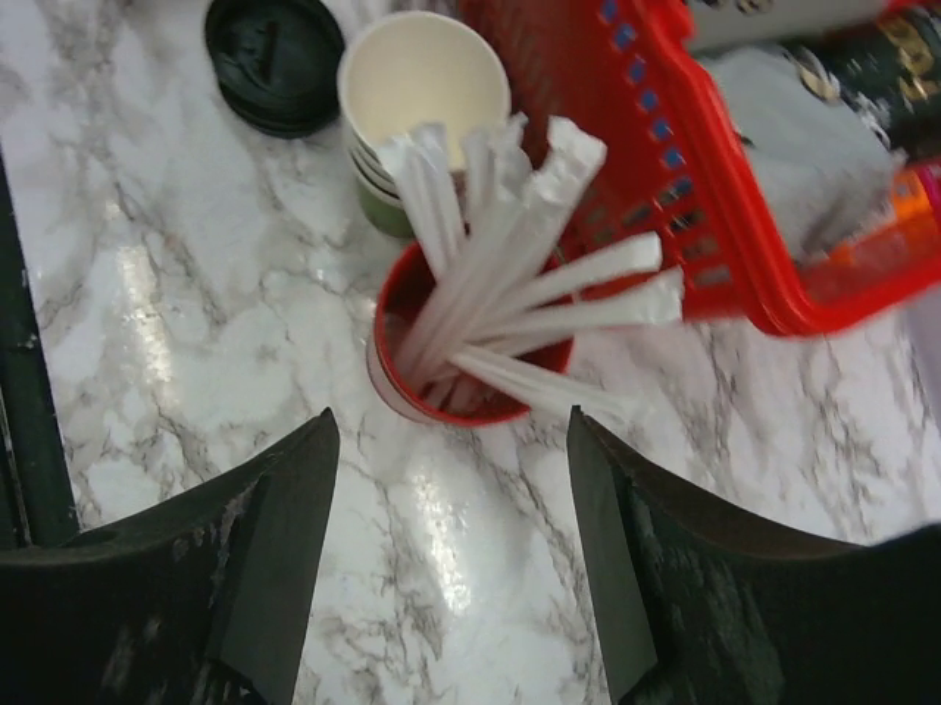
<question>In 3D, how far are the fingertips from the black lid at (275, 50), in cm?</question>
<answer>36.5</answer>
